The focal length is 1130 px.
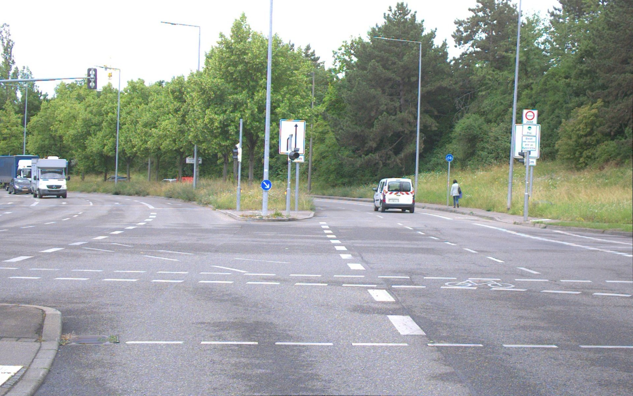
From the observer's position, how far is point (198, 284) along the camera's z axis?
16.1 meters

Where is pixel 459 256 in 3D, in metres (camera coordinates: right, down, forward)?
(3.08, 1.31, 23.98)

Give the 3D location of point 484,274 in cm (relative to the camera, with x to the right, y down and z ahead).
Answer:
(282, 132, 1875)

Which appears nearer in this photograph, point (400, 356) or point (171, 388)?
point (171, 388)

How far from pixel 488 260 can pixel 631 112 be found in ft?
164

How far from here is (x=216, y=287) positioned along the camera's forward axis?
1564cm

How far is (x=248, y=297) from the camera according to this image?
14.2m

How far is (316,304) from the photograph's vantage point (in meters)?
13.6

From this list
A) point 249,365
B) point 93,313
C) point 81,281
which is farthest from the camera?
point 81,281

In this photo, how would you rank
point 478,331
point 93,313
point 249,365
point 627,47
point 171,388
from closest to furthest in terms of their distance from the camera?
point 171,388, point 249,365, point 478,331, point 93,313, point 627,47

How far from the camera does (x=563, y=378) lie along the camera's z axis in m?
8.80

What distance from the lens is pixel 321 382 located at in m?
8.52

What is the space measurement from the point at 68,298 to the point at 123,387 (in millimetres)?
5711

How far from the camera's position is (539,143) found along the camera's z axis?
46023mm

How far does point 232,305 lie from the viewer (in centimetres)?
1321

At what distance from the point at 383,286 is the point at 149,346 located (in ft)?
21.7

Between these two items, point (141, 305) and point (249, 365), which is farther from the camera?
point (141, 305)

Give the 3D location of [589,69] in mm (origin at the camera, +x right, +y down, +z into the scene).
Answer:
(18388, -8241, 75545)

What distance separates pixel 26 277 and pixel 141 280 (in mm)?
1856

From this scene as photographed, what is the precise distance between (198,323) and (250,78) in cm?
5166

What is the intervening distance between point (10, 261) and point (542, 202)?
35.0 meters

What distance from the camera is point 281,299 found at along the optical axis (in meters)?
14.2
